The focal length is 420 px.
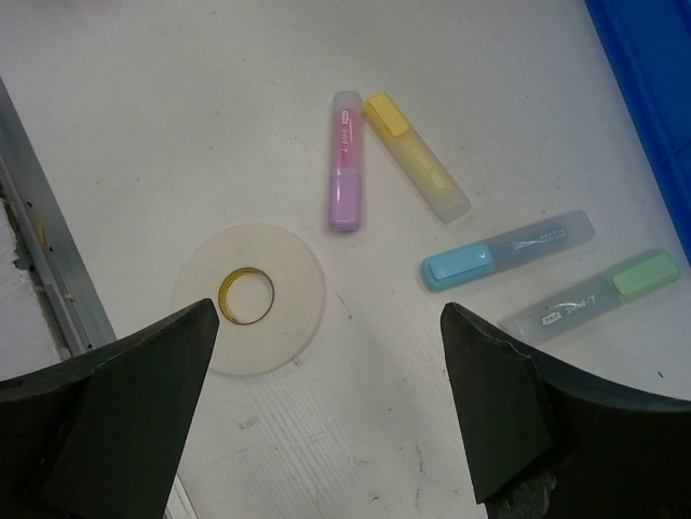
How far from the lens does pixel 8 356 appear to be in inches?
12.48

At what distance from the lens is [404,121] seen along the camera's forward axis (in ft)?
1.042

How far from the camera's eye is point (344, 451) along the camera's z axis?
0.274 meters

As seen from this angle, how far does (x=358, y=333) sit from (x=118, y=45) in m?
0.353

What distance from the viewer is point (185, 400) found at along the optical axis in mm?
124

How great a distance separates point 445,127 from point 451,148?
0.79 inches

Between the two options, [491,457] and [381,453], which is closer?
[491,457]

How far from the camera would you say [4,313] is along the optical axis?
1.075ft

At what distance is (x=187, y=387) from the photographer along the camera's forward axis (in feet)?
0.413

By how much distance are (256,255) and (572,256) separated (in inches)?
8.81

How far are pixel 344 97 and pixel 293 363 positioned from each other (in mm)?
209

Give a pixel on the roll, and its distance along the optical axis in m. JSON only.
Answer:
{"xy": [251, 297], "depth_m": 0.307}

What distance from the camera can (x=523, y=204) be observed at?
0.306 m

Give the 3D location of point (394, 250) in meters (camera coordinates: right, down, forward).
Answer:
(0.035, -0.011, 0.308)

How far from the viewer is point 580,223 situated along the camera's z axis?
0.933 ft

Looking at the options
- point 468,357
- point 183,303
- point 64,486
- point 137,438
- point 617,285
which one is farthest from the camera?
point 183,303

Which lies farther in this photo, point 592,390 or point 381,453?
point 381,453

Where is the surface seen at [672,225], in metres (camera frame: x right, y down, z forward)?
(0.226, -0.028, 0.289)
